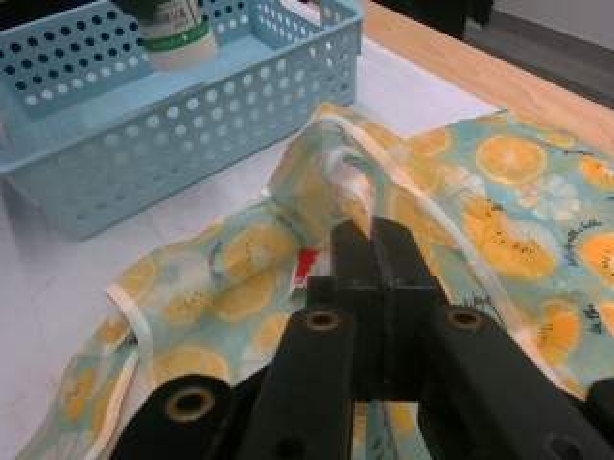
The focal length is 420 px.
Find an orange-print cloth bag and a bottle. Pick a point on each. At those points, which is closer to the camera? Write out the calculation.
Orange-print cloth bag: at (563, 244), depth ≈ 27.0 cm
Bottle: at (179, 37), depth ≈ 20.7 cm
Compare the depths: 20.7 < 27.0
Answer: bottle
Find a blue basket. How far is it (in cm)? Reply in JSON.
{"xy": [102, 133], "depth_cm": 26.3}
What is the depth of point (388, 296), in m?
0.081
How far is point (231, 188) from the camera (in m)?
0.338
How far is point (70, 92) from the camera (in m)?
0.418
